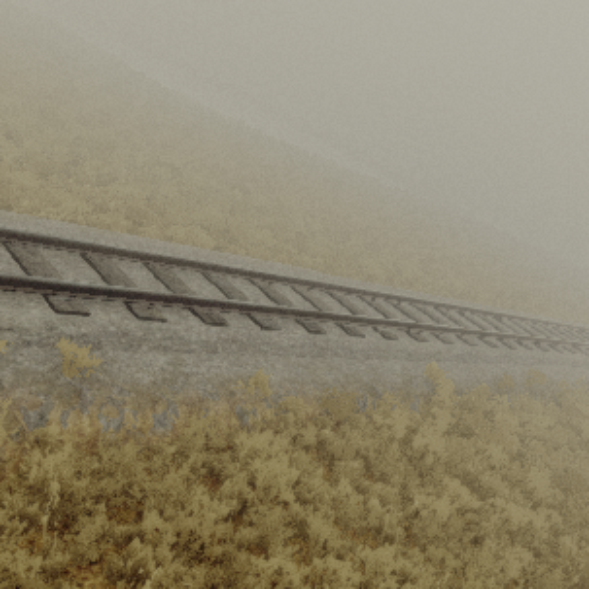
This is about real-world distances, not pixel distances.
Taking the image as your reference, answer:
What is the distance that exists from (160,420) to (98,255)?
378 cm

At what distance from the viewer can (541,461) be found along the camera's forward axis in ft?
35.7

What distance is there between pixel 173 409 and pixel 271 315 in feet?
11.6

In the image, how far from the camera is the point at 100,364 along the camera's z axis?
25.3 feet

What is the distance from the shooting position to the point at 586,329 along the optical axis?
24008 mm

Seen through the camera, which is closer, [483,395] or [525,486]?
[525,486]

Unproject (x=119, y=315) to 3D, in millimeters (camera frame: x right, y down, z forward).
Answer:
(-2262, 335, 8758)

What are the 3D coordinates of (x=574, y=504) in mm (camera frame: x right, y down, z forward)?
(4747, 3568, 9691)

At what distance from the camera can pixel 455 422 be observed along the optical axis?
11.0m

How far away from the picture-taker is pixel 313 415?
914cm

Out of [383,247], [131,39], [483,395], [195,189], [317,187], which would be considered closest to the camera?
[483,395]

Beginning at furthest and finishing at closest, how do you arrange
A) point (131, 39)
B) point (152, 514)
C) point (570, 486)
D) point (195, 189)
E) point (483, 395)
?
point (131, 39) → point (195, 189) → point (483, 395) → point (570, 486) → point (152, 514)

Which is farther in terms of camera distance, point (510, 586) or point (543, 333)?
point (543, 333)

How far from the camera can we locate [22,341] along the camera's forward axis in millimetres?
7488

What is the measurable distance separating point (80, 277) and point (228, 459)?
147 inches

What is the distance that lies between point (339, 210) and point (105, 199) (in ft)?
45.6

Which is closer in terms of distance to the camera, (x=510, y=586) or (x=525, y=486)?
(x=510, y=586)

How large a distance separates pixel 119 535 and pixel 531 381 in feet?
36.3

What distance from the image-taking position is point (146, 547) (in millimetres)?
5455

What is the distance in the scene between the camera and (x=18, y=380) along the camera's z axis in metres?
6.85

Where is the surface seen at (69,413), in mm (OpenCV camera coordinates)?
(-2299, 1276, 6835)

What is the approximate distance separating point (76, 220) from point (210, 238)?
11.2 ft

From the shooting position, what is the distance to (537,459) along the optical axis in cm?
1096
